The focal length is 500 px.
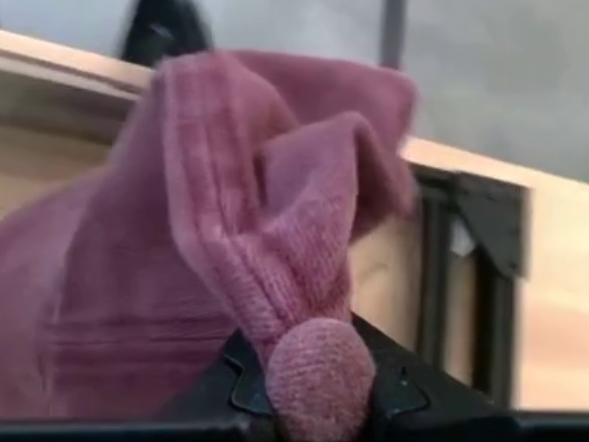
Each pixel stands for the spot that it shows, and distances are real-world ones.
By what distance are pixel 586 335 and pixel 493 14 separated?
1101 millimetres

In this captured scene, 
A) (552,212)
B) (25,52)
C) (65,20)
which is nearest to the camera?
(25,52)

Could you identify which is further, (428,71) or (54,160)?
(428,71)

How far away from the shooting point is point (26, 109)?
0.736ft

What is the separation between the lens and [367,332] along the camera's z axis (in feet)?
0.28

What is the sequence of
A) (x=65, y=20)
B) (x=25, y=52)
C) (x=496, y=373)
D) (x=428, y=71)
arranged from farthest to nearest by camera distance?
(x=428, y=71)
(x=65, y=20)
(x=496, y=373)
(x=25, y=52)

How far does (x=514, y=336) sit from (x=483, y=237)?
7.1 cm

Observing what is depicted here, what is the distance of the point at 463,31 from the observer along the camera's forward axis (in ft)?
3.99

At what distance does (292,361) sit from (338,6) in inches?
43.37

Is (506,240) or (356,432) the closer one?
(356,432)

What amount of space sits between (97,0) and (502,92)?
0.94 m

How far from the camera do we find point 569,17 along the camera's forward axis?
55.17 inches

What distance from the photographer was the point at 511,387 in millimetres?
329

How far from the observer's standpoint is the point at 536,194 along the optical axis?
37.0 cm

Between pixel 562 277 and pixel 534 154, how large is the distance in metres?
1.00

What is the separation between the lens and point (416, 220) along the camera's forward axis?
12.46 inches

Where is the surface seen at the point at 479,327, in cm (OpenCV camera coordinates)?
(11.8, 6.9, 32.9)

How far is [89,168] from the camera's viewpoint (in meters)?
0.24

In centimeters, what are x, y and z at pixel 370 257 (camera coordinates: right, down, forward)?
(4.4, 2.1, 29.9)

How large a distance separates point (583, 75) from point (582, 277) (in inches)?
48.56

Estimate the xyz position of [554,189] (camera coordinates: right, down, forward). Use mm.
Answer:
(191, -23, 384)

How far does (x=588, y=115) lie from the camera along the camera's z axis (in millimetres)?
1384

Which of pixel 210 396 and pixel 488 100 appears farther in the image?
pixel 488 100
